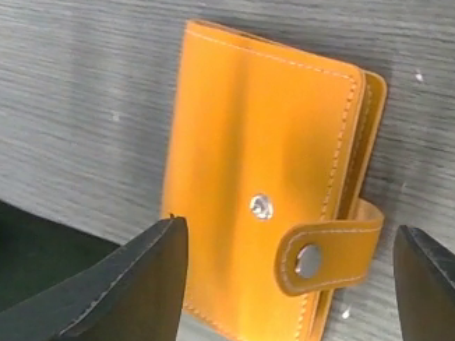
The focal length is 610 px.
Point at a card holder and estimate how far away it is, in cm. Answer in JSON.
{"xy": [278, 106], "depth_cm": 18.4}
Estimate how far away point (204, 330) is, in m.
0.252
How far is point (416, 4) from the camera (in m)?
0.178
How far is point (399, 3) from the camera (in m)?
0.181
